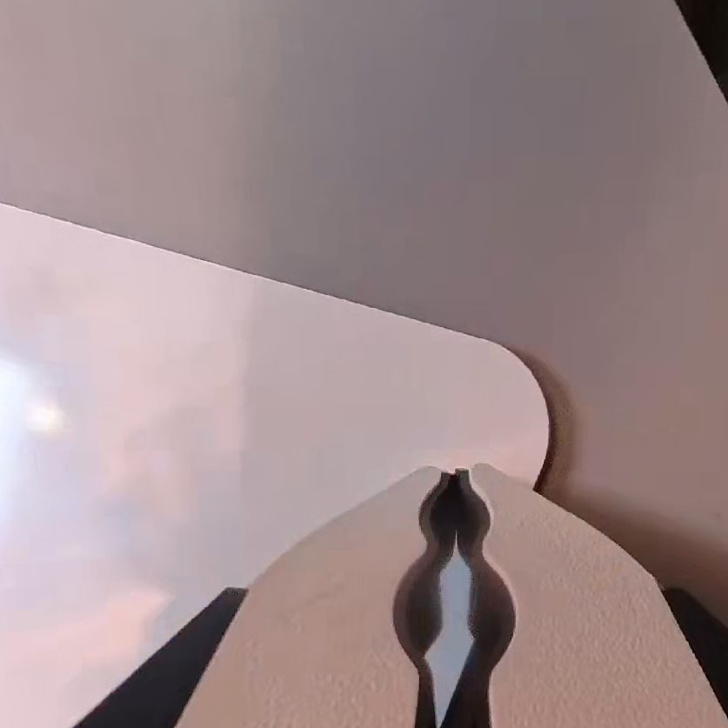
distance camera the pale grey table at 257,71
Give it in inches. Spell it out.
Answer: eight inches
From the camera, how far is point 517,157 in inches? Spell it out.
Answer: seven inches
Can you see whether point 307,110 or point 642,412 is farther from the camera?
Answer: point 307,110
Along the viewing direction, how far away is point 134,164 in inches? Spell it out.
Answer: nine inches
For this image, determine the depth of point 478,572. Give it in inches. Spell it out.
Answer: four inches
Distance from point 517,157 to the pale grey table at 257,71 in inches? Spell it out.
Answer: three inches
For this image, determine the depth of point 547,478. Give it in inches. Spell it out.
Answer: six inches
